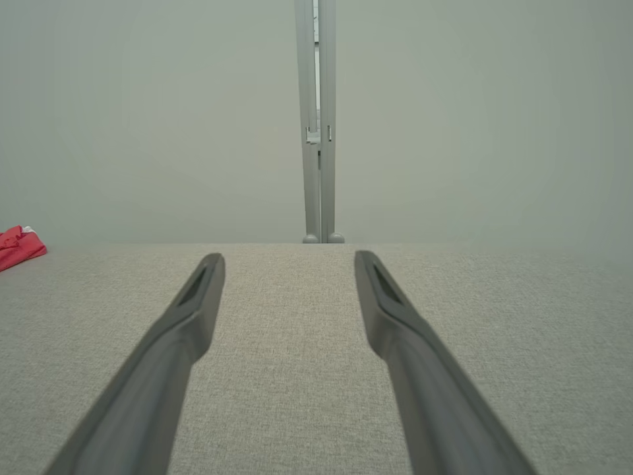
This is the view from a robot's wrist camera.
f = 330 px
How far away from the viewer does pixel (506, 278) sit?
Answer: 40.7cm
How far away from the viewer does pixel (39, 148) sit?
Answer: 74.3cm
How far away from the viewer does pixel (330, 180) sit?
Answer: 78.5cm
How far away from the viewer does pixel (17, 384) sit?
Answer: 24.6cm
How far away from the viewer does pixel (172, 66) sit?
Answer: 67.3cm
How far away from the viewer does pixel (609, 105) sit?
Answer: 71.0cm
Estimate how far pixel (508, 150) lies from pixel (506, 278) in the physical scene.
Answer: 46.1cm
